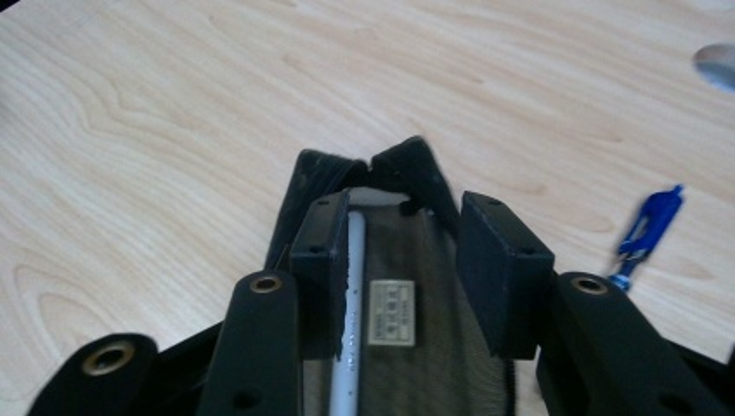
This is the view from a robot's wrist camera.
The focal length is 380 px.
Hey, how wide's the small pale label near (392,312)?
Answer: About 2.4 cm
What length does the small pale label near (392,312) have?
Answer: About 3.4 cm
